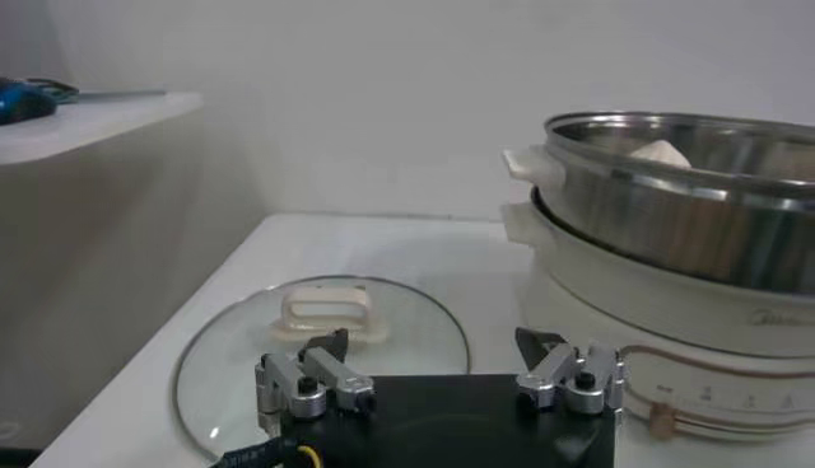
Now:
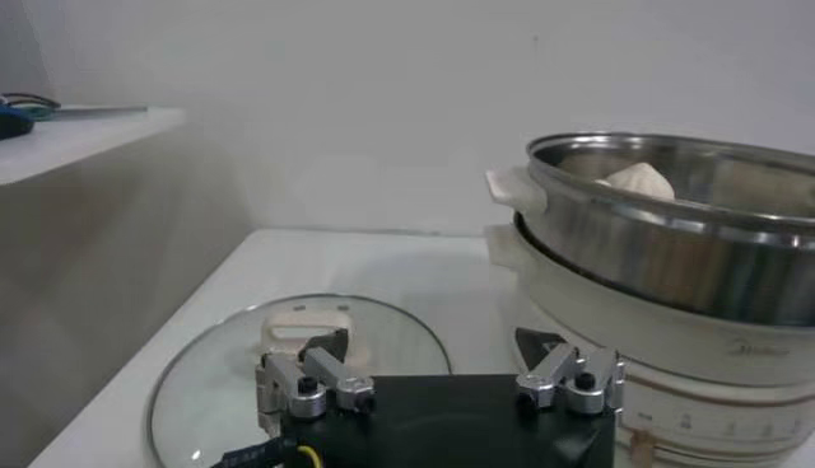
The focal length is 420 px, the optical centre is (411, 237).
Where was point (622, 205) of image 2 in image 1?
[642, 175]
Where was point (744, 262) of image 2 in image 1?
[768, 230]
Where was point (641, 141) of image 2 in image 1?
[659, 120]
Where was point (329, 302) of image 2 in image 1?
[346, 282]
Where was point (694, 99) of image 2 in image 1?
[714, 78]
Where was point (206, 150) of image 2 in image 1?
[222, 135]
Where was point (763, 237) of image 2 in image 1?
[788, 203]
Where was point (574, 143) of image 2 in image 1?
[591, 122]
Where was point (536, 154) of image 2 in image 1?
[554, 130]
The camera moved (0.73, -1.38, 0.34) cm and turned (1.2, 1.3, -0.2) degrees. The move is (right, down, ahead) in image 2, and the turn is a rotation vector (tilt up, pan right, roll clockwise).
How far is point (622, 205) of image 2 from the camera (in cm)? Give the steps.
Same point in image 1: (642, 175)
Lens distortion: small
With the camera's turn undone = (642, 175) rotated by (-1.2, -1.3, 0.2) degrees = (629, 185)
Disparity in y = 185 - 205 = -20 px
Pixels from centre = 185 - 237 = -52 px
Depth = (focal length × move down - pixels from centre × move ahead) / disparity = (420 × (-1.38) - (-52) × 0.34) / (-20) = (-579.6 - (-17.68)) / (-20) = -561.92 / (-20) = 28.1 cm
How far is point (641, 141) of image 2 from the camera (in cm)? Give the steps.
Same point in image 1: (659, 120)
Lens distortion: small
With the camera's turn undone = (659, 120) rotated by (-1.2, -1.3, 0.2) degrees = (645, 132)
Disparity in y = 132 - 141 = -9 px, too small to triangulate
Depth by eye ≈ 47.4 cm
